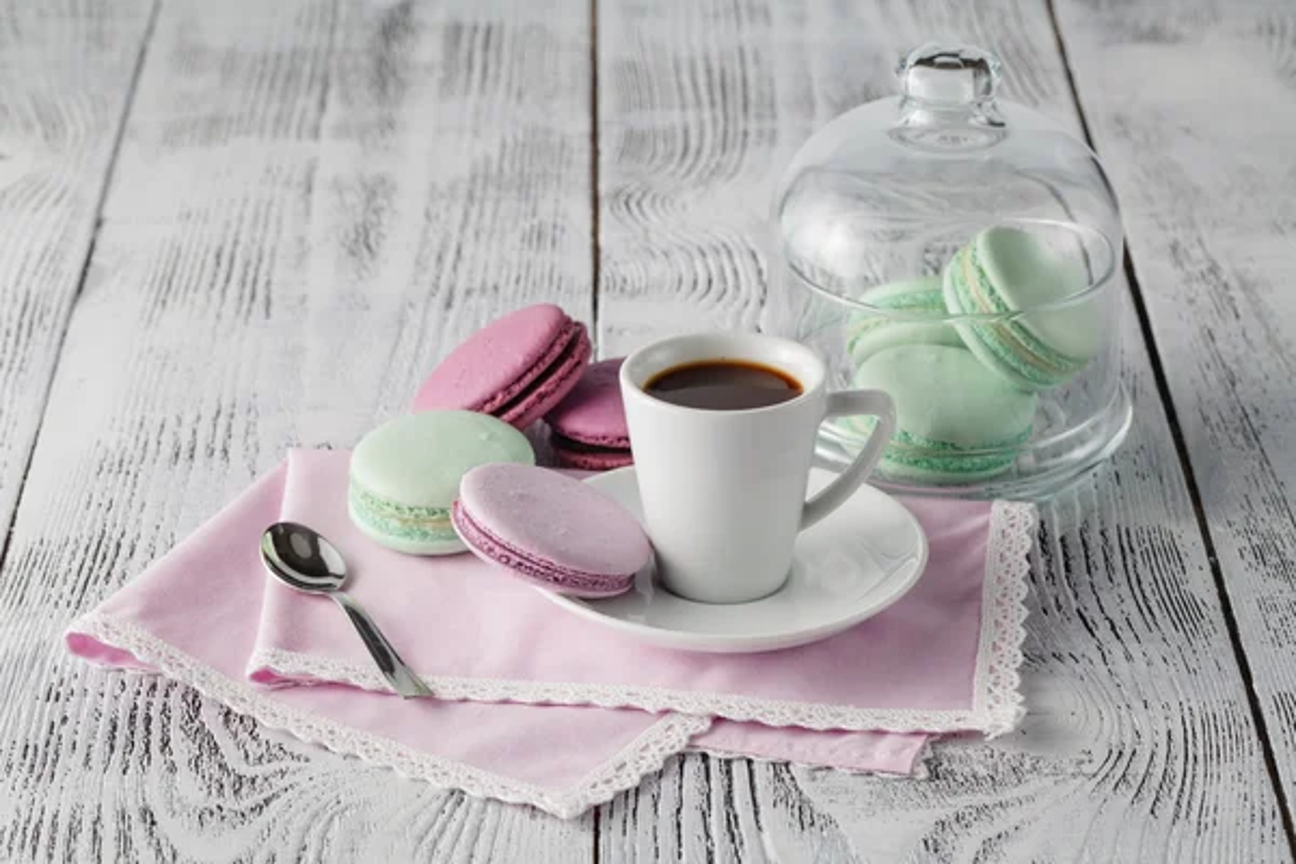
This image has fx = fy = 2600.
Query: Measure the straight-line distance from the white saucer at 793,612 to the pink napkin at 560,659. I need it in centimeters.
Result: I get 6.5 cm.
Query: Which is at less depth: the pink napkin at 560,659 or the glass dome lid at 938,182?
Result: I'd say the pink napkin.
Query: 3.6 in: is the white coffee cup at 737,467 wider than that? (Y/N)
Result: N
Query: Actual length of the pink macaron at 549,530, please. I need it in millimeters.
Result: Roughly 54 mm.
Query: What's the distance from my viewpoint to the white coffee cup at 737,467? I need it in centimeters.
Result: Close to 69.6 cm.
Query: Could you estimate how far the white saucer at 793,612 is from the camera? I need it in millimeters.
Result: Roughly 712 mm.
